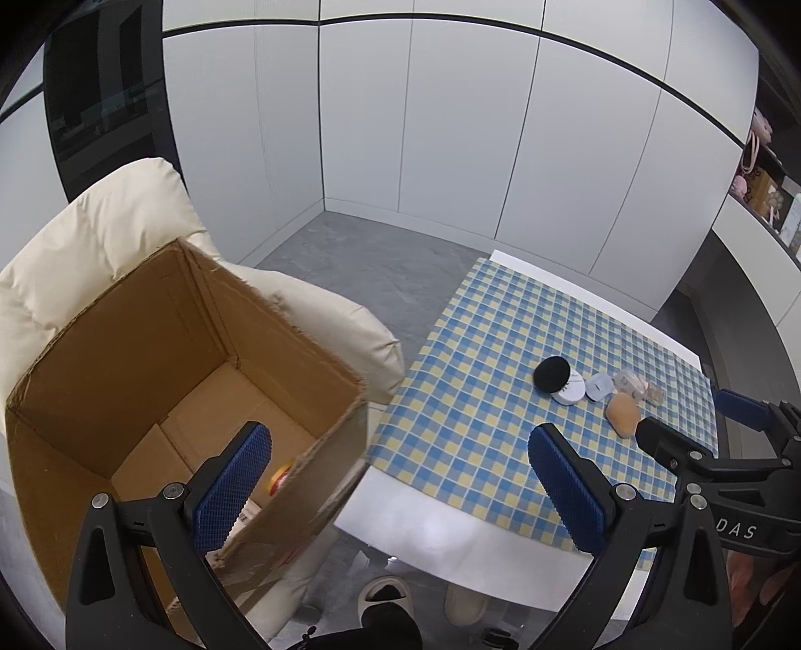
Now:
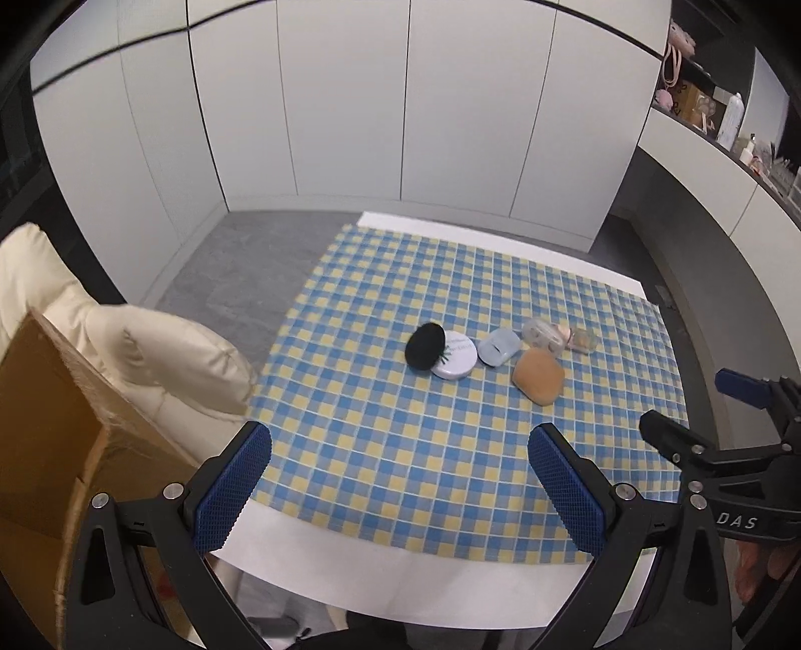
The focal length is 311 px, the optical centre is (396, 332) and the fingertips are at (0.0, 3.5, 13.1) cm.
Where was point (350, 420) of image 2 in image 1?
[489, 422]
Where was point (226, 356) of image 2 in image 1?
[392, 345]
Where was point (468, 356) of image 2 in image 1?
[579, 389]
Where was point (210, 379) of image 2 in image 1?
[368, 363]
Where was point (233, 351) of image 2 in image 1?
[397, 343]
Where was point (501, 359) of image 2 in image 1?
[599, 396]
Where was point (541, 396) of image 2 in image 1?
[625, 431]
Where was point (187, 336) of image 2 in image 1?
[356, 317]
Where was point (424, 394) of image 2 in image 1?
[545, 412]
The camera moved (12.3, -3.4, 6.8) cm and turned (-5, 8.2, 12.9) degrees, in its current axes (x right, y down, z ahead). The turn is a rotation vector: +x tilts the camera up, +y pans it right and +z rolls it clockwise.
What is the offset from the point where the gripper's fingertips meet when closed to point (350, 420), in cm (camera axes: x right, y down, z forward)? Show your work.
Match in image 1: (489, 422)
Lens distortion: too large to triangulate
Depth by eye ≈ 30.1 cm
Right of the camera ≈ -4.6 cm
Down from the camera ≈ 8.8 cm
From the fingertips = (right, down, depth) - fingertips = (-4.6, 8.8, 30.1) - (0.0, 3.5, 13.1) = (-4.6, 5.3, 17.0) cm
Between the fingers? no
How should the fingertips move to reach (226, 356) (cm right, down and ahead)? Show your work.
Match in image 1: (392, 345)
Lens distortion: too large to triangulate
Depth by eye ≈ 29.1 cm
Right of the camera ≈ -18.0 cm
Down from the camera ≈ 2.6 cm
From the fingertips = (right, down, depth) - fingertips = (-18.0, 2.6, 29.1) - (0.0, 3.5, 13.1) = (-18.0, -0.9, 16.0) cm
Between the fingers? no
